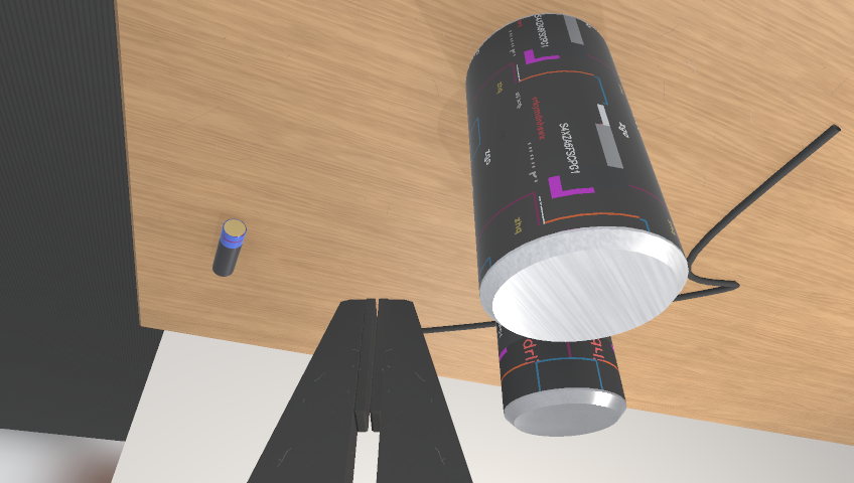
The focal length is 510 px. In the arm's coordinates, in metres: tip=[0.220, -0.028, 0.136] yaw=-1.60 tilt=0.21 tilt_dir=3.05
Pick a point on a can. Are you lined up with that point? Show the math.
Can: at (564, 188)
Going straight down, the gripper lands at: (399, 12)
Gap right in the picture ≈ 0.054 m
Gap up in the picture ≈ 0.003 m
Picture right, in the arm's axes = (cos(yaw), sin(yaw)) = (cos(-1.60), sin(-1.60)) = (-0.029, -1.000)
Picture up, in the arm's axes = (-sin(yaw), cos(yaw)) = (1.000, -0.029)
Move = gap right · picture right + gap up · picture up = 0.054 · (-0.029, -1.000) + 0.003 · (1.000, -0.029) = (0.001, -0.054) m
Target = tip + move = (0.220, -0.028) + (0.001, -0.054) = (0.221, -0.082) m
Distance to move = √(0.001² + (-0.054)²) = 0.054 m
Lined up (within 0.02 m)? 0.054 ≥ 0.02, so no
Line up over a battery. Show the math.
Battery: at (229, 247)
Going straight down, the gripper lands at: (399, 12)
Gap right in the picture ≈ -0.111 m
Gap up in the picture ≈ -0.149 m
Picture right, in the arm's axes = (cos(yaw), sin(yaw)) = (cos(-1.60), sin(-1.60)) = (-0.029, -1.000)
Picture up, in the arm's axes = (-sin(yaw), cos(yaw)) = (1.000, -0.029)
Move = gap right · picture right + gap up · picture up = -0.111 · (-0.029, -1.000) + (-0.149) · (1.000, -0.029) = (-0.146, 0.115) m
Target = tip + move = (0.220, -0.028) + (-0.146, 0.115) = (0.074, 0.087) m
Distance to move = √((-0.146)² + 0.115²) = 0.186 m
Lined up before moving (within 0.02 m)? 0.186 ≥ 0.02, so no
